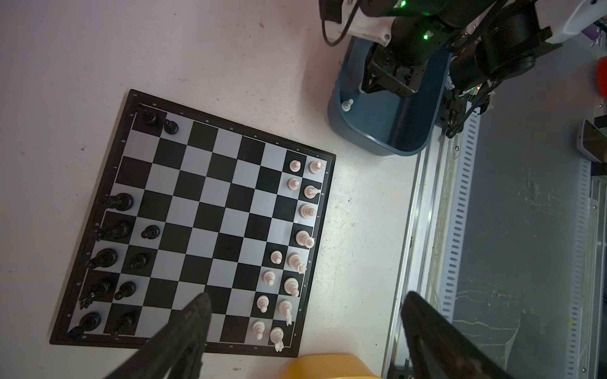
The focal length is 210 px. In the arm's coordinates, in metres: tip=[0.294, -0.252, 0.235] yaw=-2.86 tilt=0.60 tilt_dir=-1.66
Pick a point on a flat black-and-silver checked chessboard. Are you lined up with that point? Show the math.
Flat black-and-silver checked chessboard: at (203, 210)
Where the gripper would land if lowered straight down: (266, 239)
Gap right in the picture ~ -0.082 m
Gap up in the picture ~ 0.038 m
Picture right, in the arm's axes = (cos(yaw), sin(yaw)) = (cos(-2.86), sin(-2.86)) = (-0.961, -0.278)
Picture up, in the arm's axes = (-sin(yaw), cos(yaw)) = (0.278, -0.961)
Move = gap right * picture right + gap up * picture up = -0.082 * (-0.961, -0.278) + 0.038 * (0.278, -0.961) = (0.089, -0.014) m
Goal = tip + move = (0.294, -0.252) + (0.089, -0.014) = (0.383, -0.266) m
Distance to move = sqrt(0.089**2 + (-0.014)**2) = 0.090 m
Lined up (within 0.02 m)? 0.090 >= 0.02, so no
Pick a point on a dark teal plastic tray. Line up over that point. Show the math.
Dark teal plastic tray: at (345, 125)
Where the gripper would land if lowered straight down: (266, 239)
Gap right in the picture ~ 0.104 m
Gap up in the picture ~ 0.147 m
Picture right, in the arm's axes = (cos(yaw), sin(yaw)) = (cos(-2.86), sin(-2.86)) = (-0.961, -0.278)
Picture up, in the arm's axes = (-sin(yaw), cos(yaw)) = (0.278, -0.961)
Move = gap right * picture right + gap up * picture up = 0.104 * (-0.961, -0.278) + 0.147 * (0.278, -0.961) = (-0.059, -0.170) m
Goal = tip + move = (0.294, -0.252) + (-0.059, -0.170) = (0.235, -0.422) m
Distance to move = sqrt((-0.059)**2 + (-0.170)**2) = 0.180 m
Lined up to begin with (within 0.02 m)? 0.180 >= 0.02, so no
